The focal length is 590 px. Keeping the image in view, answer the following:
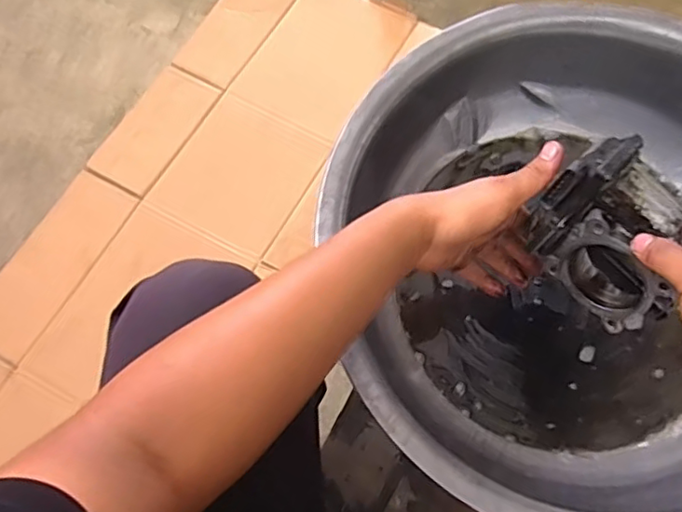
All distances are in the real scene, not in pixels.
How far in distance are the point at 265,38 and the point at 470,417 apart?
88.9 centimetres

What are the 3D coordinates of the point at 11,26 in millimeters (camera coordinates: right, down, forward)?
(-642, -455, 1239)

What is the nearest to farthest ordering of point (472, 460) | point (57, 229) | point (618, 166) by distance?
1. point (618, 166)
2. point (472, 460)
3. point (57, 229)

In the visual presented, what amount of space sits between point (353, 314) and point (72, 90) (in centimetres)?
100.8

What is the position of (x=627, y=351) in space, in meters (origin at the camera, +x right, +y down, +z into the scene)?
(0.305, 0.101, 0.597)

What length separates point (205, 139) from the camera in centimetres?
114.8

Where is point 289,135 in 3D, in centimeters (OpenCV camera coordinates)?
(-9.6, -23.9, 118.1)

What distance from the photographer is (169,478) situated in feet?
1.068

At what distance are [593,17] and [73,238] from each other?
0.896 metres

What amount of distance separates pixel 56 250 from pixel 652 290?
0.966 metres

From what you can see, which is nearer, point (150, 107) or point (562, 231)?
point (562, 231)

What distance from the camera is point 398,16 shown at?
1.183 metres

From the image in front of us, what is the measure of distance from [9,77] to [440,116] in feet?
3.080

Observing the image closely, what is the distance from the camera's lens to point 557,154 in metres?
0.430

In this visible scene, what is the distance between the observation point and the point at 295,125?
1.185 meters

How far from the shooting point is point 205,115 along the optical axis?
115.2cm

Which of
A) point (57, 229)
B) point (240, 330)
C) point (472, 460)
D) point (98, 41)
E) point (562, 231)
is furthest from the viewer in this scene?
point (98, 41)

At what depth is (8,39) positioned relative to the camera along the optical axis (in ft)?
4.023

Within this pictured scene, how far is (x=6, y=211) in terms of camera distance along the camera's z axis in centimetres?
111.8

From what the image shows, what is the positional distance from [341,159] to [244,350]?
246 mm

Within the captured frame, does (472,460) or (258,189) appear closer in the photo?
(472,460)

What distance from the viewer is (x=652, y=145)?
649 millimetres
